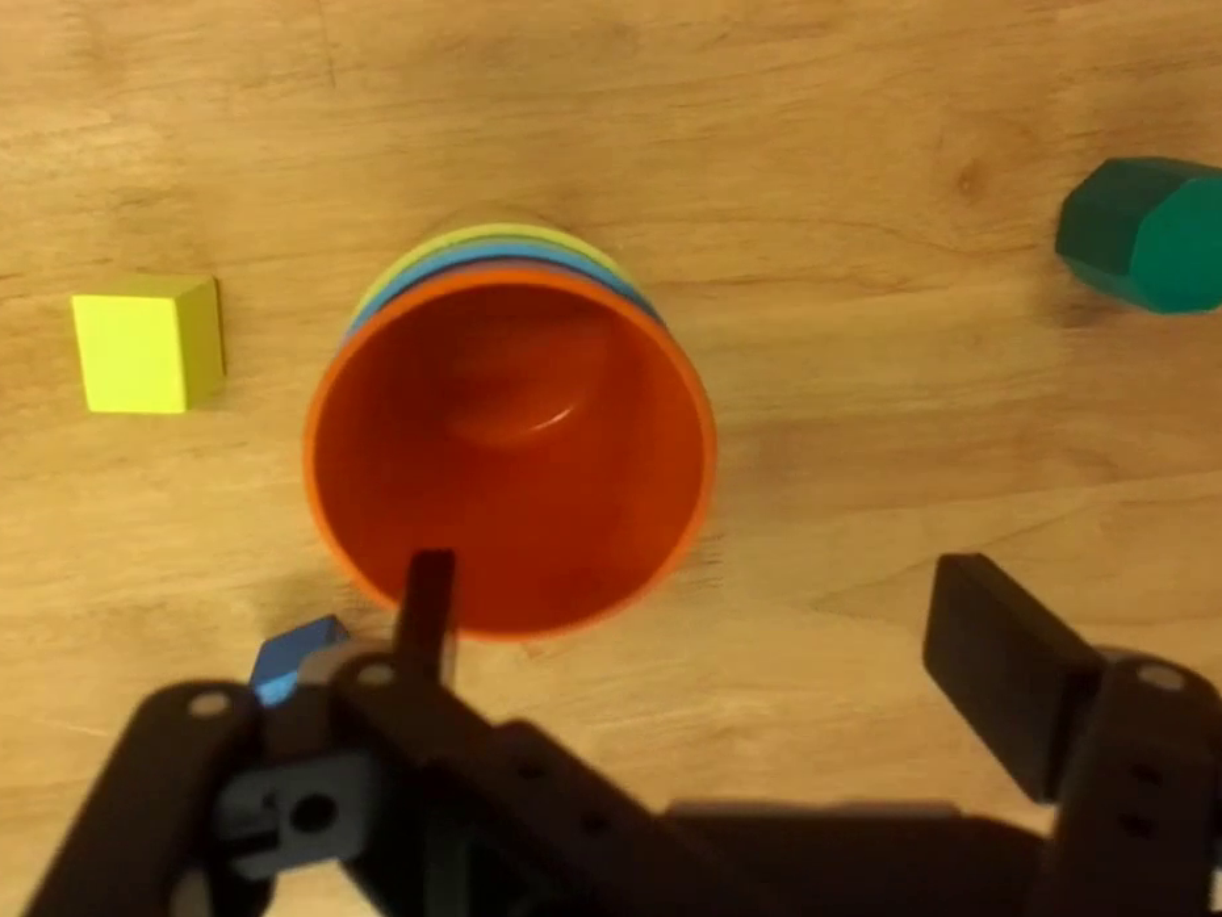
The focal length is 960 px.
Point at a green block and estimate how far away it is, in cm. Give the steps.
Position in the image: (1170, 221)
Opposite edges: (1150, 311), (1180, 160)
Apparent size = √((1180 − 1150)² + (311 − 160)²) = 154 px
Actual size ≈ 4.0 cm
Depth = focal length × actual size / apparent size = 960 × 4.0 / 154 = 24.9 cm
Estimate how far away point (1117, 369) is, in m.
0.315
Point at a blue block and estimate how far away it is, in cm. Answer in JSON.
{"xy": [281, 648], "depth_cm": 33.8}
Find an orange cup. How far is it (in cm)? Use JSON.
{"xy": [510, 435], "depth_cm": 28.8}
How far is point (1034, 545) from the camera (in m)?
0.343
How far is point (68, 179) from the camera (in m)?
0.275
